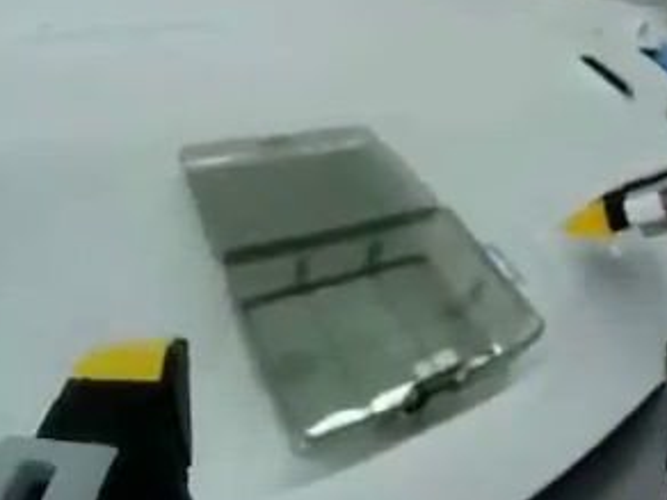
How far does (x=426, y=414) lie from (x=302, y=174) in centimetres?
19.9

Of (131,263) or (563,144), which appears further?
(563,144)

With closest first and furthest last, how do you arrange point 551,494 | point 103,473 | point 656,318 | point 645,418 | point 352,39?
1. point 103,473
2. point 551,494
3. point 645,418
4. point 656,318
5. point 352,39

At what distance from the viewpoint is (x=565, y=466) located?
0.263 m

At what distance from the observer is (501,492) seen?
0.825 feet

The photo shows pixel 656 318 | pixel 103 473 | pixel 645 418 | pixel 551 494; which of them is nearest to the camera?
pixel 103 473

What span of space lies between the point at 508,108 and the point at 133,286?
458mm

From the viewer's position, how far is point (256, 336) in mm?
298

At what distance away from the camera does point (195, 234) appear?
1.112 feet

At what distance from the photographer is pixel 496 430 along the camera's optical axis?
0.915 feet

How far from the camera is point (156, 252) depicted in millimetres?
321

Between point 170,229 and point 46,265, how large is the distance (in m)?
0.096

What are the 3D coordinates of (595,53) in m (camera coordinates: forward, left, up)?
(0.750, -0.482, 0.352)

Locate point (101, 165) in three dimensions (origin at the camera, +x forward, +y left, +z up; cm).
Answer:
(35.9, 19.0, 5.7)

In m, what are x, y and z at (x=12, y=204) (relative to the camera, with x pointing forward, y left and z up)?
(0.313, 0.248, 0.018)

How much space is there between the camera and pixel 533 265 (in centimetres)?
37.6

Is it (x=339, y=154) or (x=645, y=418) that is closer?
(x=645, y=418)

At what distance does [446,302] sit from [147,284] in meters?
0.204

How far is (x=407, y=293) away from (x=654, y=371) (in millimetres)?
210

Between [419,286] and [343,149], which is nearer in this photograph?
[419,286]

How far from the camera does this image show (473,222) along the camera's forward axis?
398 millimetres

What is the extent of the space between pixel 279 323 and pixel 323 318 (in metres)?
0.029

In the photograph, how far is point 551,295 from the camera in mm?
359
